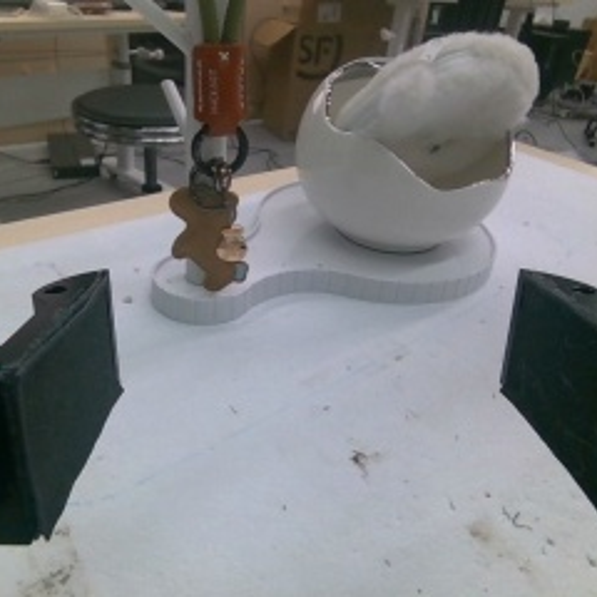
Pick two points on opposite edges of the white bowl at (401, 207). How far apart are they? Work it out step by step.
True size ≈ 12.3 cm
Opposite edges: (305, 114), (481, 217)
Size in the image = √((481 - 305)² + (217 - 114)²) = 204 px
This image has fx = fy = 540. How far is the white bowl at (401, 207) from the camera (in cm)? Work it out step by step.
Distance = focal length · true size / size in the image = 540 · 12.3 / 204 = 32.6 cm
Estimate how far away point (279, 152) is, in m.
2.57
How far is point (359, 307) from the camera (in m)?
0.32
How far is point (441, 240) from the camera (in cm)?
33.4
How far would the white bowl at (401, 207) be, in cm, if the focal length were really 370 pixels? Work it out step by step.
Distance = focal length · true size / size in the image = 370 · 12.3 / 204 = 22.3 cm
